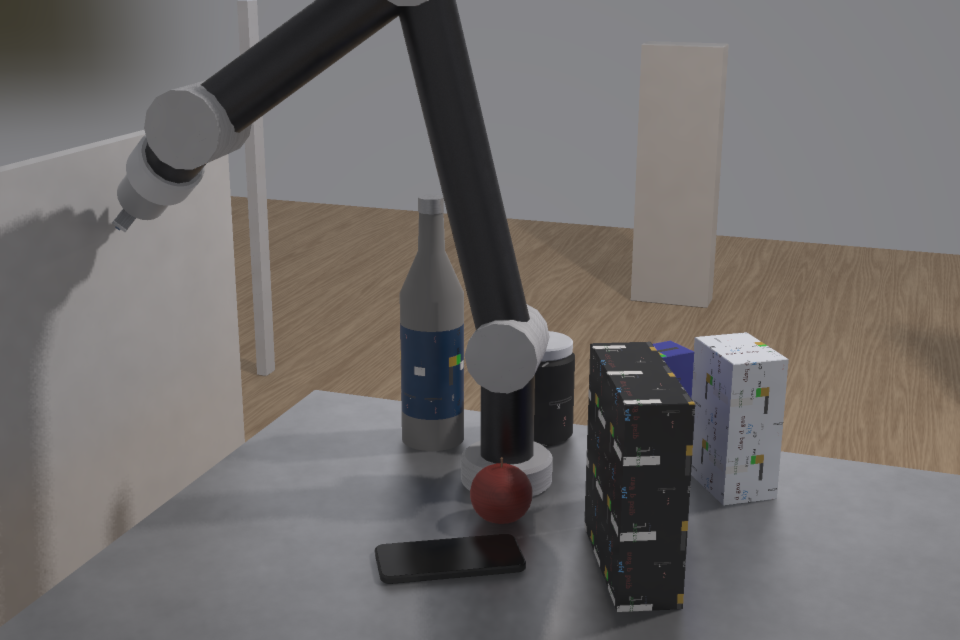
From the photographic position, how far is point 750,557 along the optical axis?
1230mm

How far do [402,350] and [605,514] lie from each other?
388 millimetres

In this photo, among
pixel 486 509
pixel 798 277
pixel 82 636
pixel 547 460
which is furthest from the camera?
pixel 798 277

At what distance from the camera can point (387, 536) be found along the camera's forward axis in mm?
1270

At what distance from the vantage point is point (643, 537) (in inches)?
43.66

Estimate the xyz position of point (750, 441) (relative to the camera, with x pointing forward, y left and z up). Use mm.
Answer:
(1324, -290, -130)

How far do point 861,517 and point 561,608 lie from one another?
1.247 ft

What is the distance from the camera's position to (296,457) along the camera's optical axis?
57.38 inches

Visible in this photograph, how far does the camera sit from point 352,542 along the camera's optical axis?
1257mm

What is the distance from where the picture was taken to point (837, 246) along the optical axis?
221.92 inches

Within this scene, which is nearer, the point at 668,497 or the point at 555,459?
the point at 668,497

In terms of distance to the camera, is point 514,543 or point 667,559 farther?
point 514,543

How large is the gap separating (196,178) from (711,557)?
0.657 metres

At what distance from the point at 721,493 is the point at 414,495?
1.099 ft

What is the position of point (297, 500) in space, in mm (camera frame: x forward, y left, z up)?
(1348, 199, -197)

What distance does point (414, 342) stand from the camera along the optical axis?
144.1cm

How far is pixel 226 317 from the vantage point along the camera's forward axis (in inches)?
65.51
